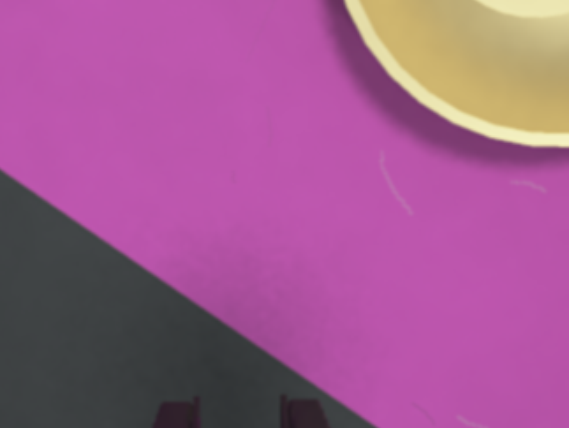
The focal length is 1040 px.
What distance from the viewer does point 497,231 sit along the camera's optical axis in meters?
0.301

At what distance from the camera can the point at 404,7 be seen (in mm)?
263

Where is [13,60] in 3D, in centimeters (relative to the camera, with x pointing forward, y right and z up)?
(28.3, -7.5, 4.2)

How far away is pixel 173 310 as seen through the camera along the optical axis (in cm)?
30.9

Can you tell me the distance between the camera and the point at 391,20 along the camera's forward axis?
25.8cm

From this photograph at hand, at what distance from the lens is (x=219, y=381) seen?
31.7cm

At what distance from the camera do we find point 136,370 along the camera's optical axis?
0.316 meters

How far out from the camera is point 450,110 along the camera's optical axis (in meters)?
0.254

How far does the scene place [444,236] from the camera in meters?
0.302

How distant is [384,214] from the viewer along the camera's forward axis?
0.981 ft
